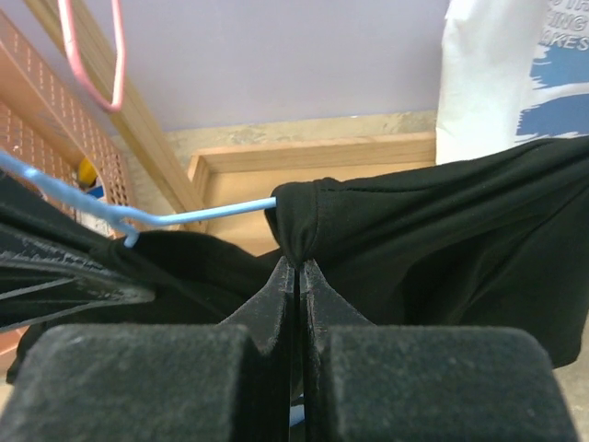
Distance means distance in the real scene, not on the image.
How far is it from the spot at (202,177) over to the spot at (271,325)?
About 53 centimeters.
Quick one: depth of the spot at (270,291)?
About 10 centimeters.
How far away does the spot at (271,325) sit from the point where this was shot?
About 8 centimeters.
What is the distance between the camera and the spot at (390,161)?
About 55 centimeters.
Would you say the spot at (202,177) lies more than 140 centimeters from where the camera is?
No.
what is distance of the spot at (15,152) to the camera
About 49 centimeters.
